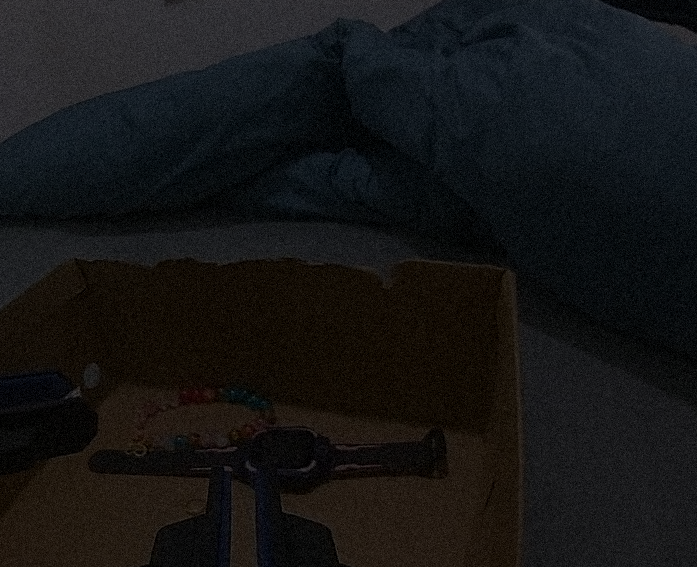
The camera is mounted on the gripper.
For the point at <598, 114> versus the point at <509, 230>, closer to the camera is the point at <598, 114>.
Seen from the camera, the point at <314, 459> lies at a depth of 26.6 cm.
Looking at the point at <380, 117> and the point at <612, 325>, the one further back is the point at <380, 117>.
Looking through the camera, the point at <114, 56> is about 177.7 cm away.
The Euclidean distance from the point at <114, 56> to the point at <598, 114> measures 205.3 cm.
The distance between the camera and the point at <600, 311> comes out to 36.3 cm.
